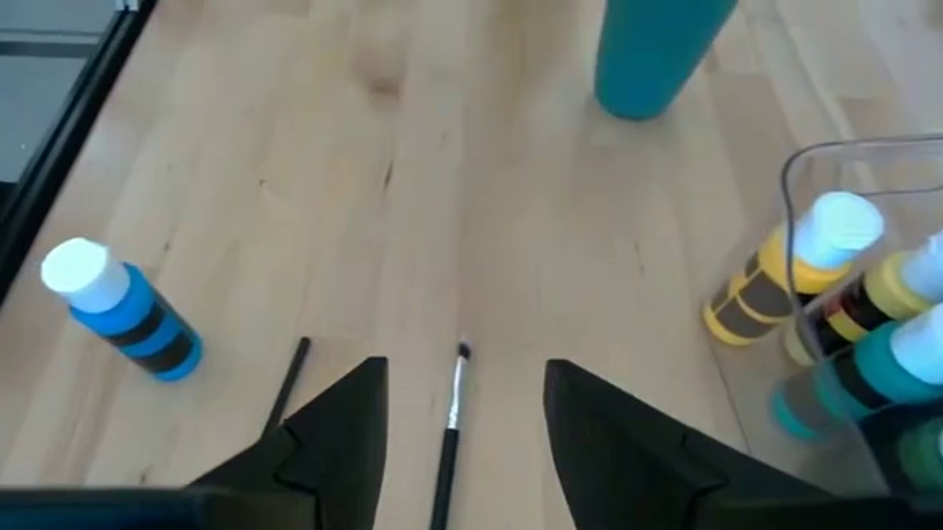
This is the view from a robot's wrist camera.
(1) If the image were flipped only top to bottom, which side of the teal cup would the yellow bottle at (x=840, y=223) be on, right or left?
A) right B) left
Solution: A
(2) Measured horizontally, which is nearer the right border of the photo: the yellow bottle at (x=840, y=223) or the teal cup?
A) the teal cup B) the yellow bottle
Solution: B
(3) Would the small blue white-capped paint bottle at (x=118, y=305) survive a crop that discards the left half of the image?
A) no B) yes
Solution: A
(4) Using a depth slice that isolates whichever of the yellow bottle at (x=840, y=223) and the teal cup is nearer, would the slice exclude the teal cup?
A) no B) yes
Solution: B
